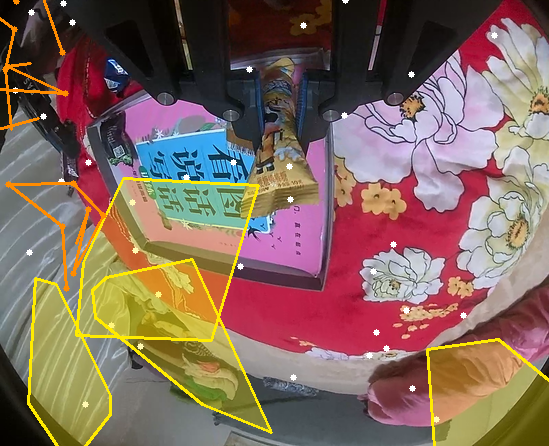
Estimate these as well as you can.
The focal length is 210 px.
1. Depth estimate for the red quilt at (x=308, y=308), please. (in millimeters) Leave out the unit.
311
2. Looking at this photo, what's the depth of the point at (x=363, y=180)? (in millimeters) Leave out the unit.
160
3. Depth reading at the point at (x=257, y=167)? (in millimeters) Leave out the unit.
95
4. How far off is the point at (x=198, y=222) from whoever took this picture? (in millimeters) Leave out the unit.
256
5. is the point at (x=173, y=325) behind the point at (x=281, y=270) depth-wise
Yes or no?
yes
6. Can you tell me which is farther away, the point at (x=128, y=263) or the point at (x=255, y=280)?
point at (x=128, y=263)
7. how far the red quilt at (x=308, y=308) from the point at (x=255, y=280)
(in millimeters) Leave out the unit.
121
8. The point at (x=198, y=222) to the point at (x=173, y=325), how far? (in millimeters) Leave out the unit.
1580
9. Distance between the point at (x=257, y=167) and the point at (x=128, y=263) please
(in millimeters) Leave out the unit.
592
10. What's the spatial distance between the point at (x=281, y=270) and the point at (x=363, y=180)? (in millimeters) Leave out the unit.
146
